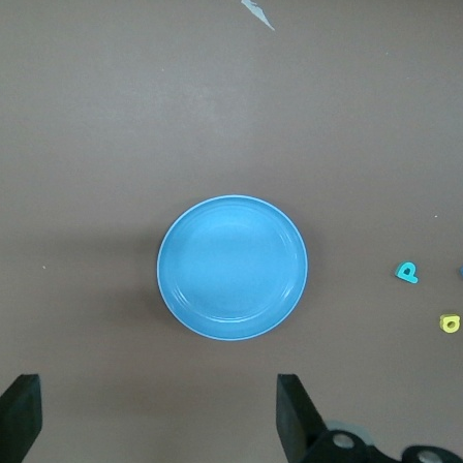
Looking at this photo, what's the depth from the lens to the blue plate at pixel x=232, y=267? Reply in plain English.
The distance between the lens and the blue plate at pixel x=232, y=267 is 54.0 centimetres.
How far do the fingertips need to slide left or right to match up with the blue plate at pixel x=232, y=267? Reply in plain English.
With respect to the gripper tips, the lateral displacement of the blue plate at pixel x=232, y=267 is 7.3 centimetres to the right.
